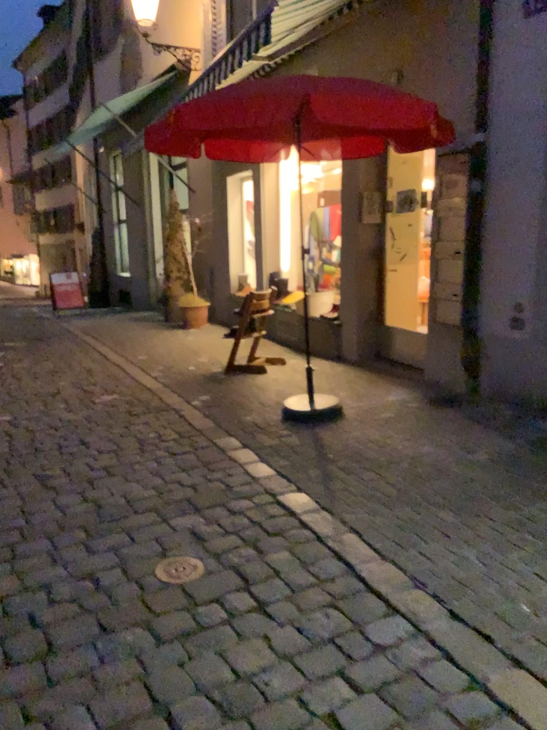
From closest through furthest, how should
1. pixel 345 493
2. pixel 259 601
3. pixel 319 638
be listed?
1. pixel 319 638
2. pixel 259 601
3. pixel 345 493

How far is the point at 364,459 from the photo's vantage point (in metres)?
3.38

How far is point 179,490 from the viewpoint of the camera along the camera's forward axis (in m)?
3.11

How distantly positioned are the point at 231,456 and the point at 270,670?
71.1 inches

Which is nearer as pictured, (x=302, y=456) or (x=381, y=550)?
(x=381, y=550)

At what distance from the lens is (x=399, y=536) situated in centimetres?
256

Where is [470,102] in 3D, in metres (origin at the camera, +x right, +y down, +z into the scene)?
(1.35, -1.74, 4.14)

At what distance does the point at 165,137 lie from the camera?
3.66 m

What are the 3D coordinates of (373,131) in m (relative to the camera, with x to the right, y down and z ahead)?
(0.54, -1.20, 3.22)

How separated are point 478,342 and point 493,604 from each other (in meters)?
2.55

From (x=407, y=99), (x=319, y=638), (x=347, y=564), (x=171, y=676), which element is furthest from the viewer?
(x=407, y=99)

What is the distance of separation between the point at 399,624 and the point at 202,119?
2.63 meters

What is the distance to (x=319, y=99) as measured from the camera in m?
3.14

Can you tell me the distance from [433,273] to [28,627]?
3593 millimetres

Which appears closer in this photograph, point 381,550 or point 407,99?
point 381,550

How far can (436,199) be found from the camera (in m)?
4.46

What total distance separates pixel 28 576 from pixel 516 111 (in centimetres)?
377

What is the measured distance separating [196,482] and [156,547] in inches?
27.5

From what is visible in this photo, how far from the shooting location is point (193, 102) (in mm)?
3314

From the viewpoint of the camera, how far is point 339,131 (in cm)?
317

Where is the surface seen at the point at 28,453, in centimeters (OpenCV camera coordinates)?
(-146, 58, 363)

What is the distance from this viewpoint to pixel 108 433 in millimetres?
4027

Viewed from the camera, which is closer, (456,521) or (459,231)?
(456,521)
